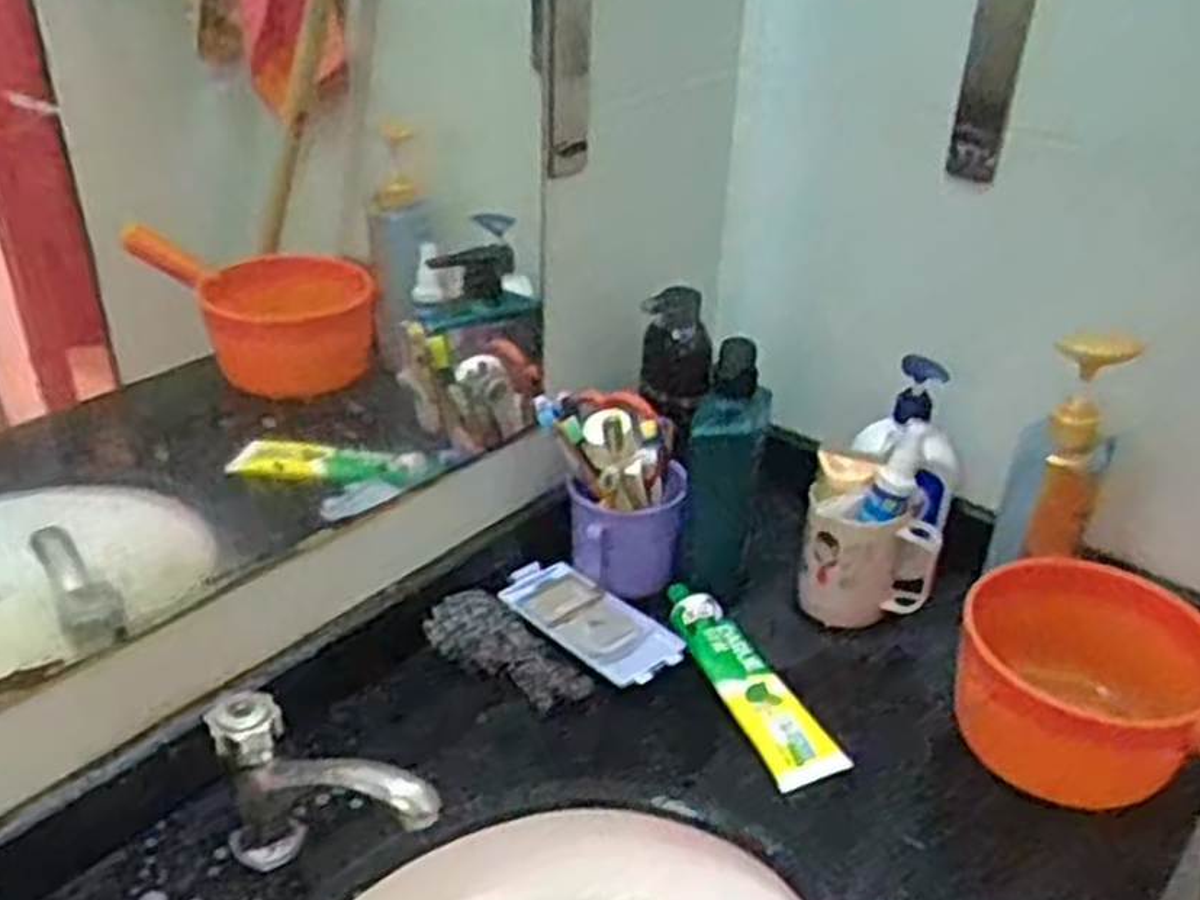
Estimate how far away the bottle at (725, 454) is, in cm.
88.6
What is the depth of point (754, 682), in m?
0.820
